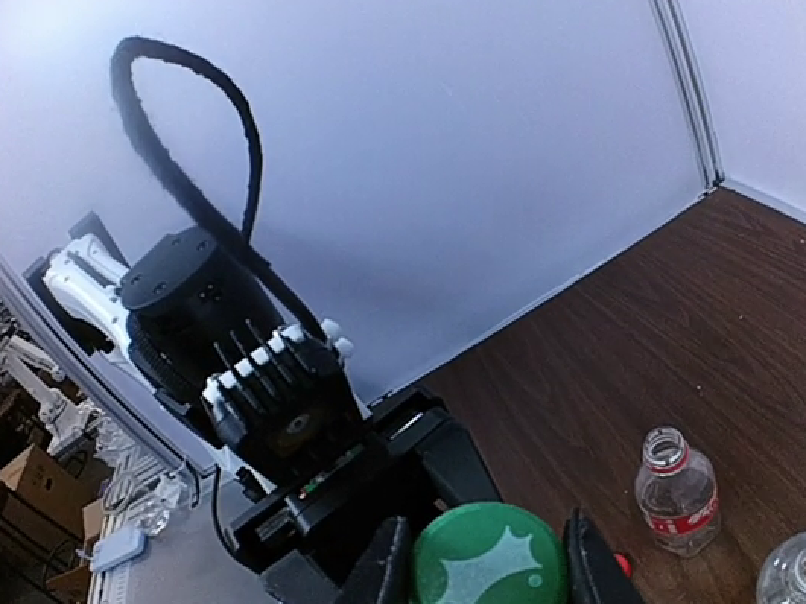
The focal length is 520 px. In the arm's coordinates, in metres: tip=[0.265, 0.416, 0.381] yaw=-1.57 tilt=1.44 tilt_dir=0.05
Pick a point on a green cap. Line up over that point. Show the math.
Green cap: at (488, 562)
Spot straight below the gripper: below the image
Offset right in the image ≈ 0.006 m
Offset up in the image ≈ -0.011 m (measured in the arm's xy plane; from this camera angle, the point appears above the landing spot)
Image right, in the arm's axes = (cos(yaw), sin(yaw)) = (cos(-1.57), sin(-1.57)) = (0.001, -1.000)
Image up, in the arm's axes = (-sin(yaw), cos(yaw)) = (1.000, 0.001)
Move = offset right · image right + offset up · image up = 0.006 · (0.001, -1.000) + (-0.011) · (1.000, 0.001) = (-0.011, -0.006) m
New position = tip + move = (0.265, 0.416) + (-0.011, -0.006) = (0.254, 0.410) m
Distance to move = √((-0.011)² + (-0.006)²) = 0.013 m
Lined up already (within 0.02 m)? 0.013 < 0.02, so yes
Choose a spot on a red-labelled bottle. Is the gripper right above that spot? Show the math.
Red-labelled bottle: at (677, 499)
Spot straight below the gripper: below the image
Offset right in the image ≈ 0.041 m
Offset up in the image ≈ 0.138 m
Image right, in the arm's axes = (cos(yaw), sin(yaw)) = (cos(-1.57), sin(-1.57)) = (0.001, -1.000)
Image up, in the arm's axes = (-sin(yaw), cos(yaw)) = (1.000, 0.001)
Move = offset right · image right + offset up · image up = 0.041 · (0.001, -1.000) + 0.138 · (1.000, 0.001) = (0.138, -0.041) m
New position = tip + move = (0.265, 0.416) + (0.138, -0.041) = (0.403, 0.375) m
Distance to move = √(0.138² + (-0.041)²) = 0.144 m
Lined up (within 0.02 m)? 0.144 ≥ 0.02, so no
